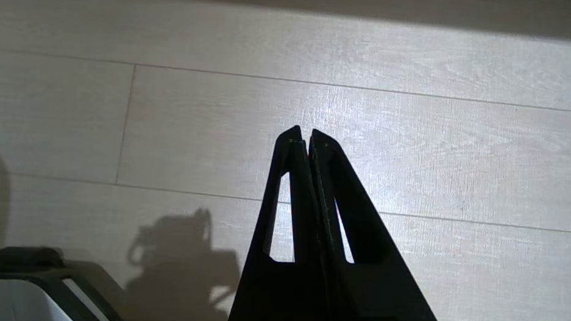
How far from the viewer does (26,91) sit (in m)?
0.63

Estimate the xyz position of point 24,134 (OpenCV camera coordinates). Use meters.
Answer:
(-0.419, -0.042, 0.617)

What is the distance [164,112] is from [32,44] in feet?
0.83

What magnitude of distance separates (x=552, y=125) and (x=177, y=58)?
0.64 metres

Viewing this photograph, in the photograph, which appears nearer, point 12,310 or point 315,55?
point 12,310

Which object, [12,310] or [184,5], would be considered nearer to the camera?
[12,310]

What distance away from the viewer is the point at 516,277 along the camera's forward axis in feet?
2.05

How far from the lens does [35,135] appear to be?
61.8cm

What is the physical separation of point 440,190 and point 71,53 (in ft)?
2.12

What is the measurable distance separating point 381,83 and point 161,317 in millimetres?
510

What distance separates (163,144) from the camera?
62.6 cm

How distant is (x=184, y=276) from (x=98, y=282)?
0.431 feet

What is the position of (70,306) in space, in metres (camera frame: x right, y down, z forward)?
(-0.197, 0.133, 0.354)

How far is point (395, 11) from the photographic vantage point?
675 millimetres

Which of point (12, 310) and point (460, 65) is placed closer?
point (12, 310)

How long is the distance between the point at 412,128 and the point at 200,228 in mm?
378

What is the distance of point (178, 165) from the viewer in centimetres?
62.3

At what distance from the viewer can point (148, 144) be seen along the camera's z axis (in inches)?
24.62

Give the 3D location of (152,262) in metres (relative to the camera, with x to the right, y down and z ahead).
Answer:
(-0.205, 0.157, 0.602)

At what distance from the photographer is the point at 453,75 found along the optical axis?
0.66 metres

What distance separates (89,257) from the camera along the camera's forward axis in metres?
0.60
